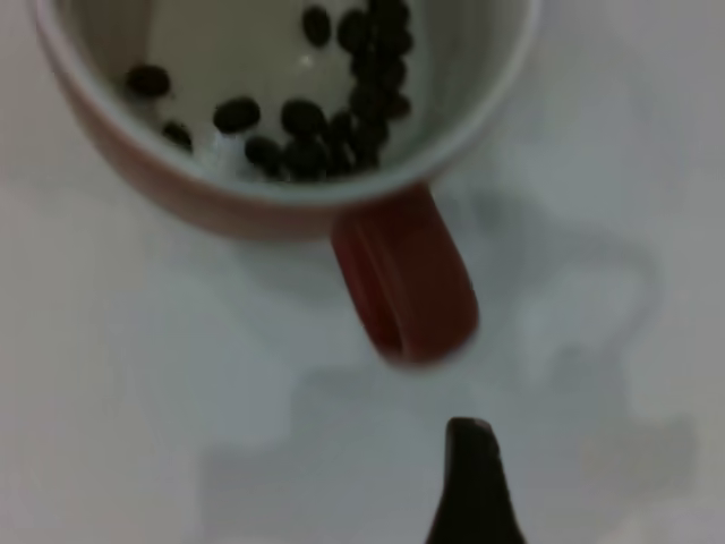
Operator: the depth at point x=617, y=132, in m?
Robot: Point x=617, y=132 sits 0.230 meters from the camera.
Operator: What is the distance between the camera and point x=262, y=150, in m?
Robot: The camera sees point x=262, y=150 at a depth of 0.212 meters.
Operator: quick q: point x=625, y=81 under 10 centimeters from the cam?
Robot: No.
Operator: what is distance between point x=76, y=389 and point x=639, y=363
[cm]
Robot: The distance from point x=76, y=389 to point x=639, y=363 is 18.1 centimeters.
